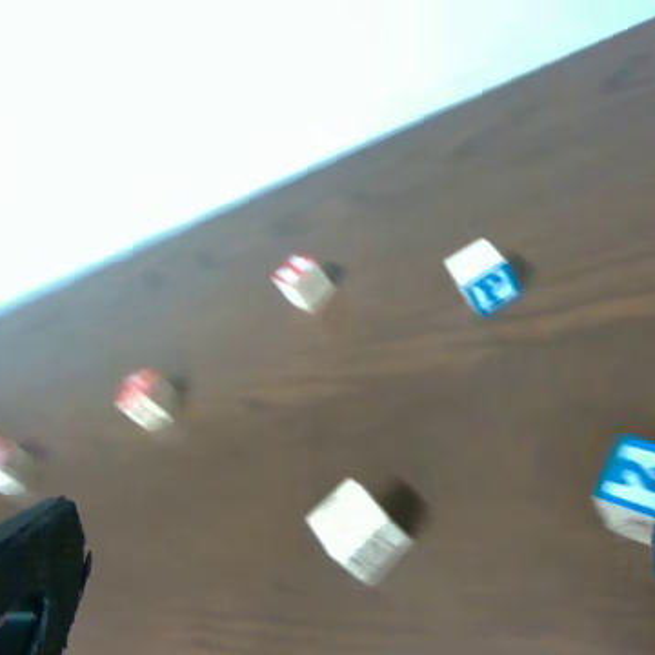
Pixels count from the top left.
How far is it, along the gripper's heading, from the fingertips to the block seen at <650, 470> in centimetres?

10.7 cm

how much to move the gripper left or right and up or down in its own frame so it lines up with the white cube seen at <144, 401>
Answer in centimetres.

left: 16.8 cm, down: 17.0 cm

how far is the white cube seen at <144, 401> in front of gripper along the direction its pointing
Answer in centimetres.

31.5 cm

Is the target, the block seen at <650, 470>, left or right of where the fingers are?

right

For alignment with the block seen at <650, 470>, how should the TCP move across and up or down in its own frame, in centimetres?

right: 10.8 cm, down: 7.0 cm

